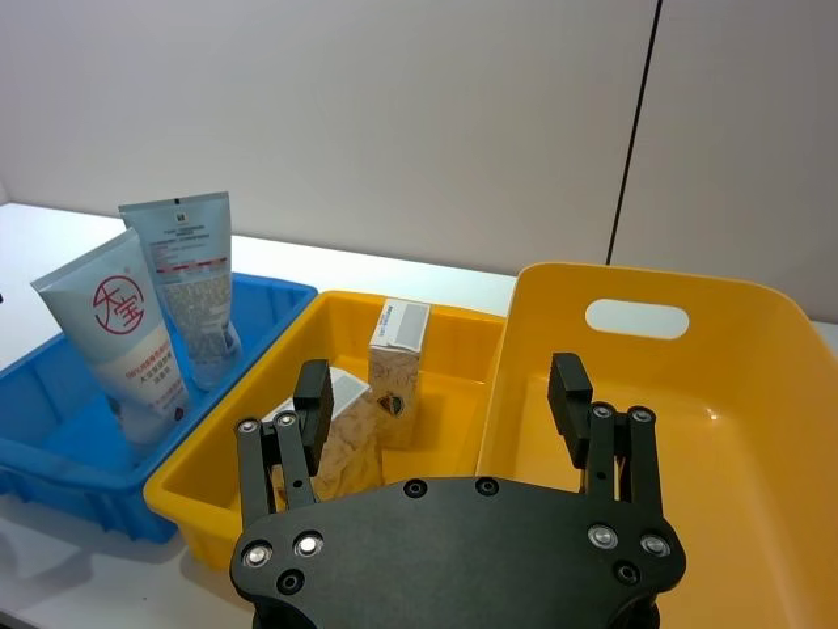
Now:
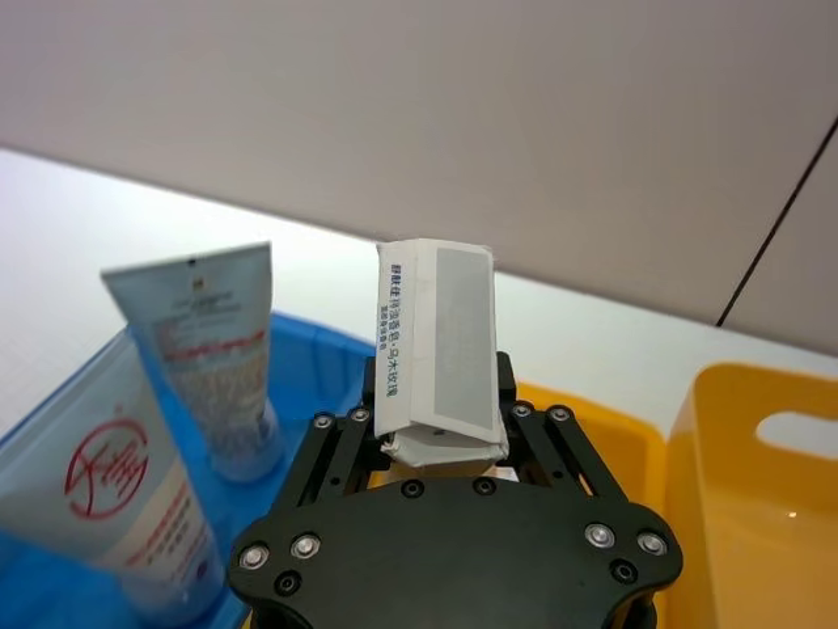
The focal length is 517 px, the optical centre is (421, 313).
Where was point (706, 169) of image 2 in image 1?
[548, 162]
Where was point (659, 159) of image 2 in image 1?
[516, 158]
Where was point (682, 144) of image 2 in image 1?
[528, 146]
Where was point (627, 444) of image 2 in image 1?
[485, 335]
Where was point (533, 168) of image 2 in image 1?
[434, 177]
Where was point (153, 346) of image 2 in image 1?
[150, 258]
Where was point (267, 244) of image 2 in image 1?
[226, 193]
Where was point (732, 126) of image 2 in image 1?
[556, 128]
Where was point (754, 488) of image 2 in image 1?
[594, 373]
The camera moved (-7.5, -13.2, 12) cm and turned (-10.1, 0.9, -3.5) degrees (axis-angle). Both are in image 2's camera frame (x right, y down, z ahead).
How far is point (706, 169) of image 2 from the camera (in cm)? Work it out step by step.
In image 1: (548, 162)
Lens distortion: small
Without the rotation = (548, 162) rotated by (10.1, -0.9, 3.5) degrees = (560, 66)
Disparity in x = 560 - 706 = -146 px
Pixels from centre = 560 - 421 = 139 px
Depth = (focal length * move right - pixels from centre * move ahead) / disparity = (517 * (-7.5) - 139 * 12) / (-146) = (-3877.5 - 1668) / (-146) = -5545.5 / (-146) = 38.0 cm
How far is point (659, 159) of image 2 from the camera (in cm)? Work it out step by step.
In image 1: (516, 158)
Lens distortion: small
Without the rotation = (516, 158) rotated by (10.1, -0.9, 3.5) degrees = (527, 59)
Disparity in x = 527 - 659 = -132 px
Pixels from centre = 527 - 421 = 106 px
Depth = (focal length * move right - pixels from centre * move ahead) / disparity = (517 * (-7.5) - 106 * 12) / (-132) = (-3877.5 - 1272) / (-132) = -5149.5 / (-132) = 39.0 cm
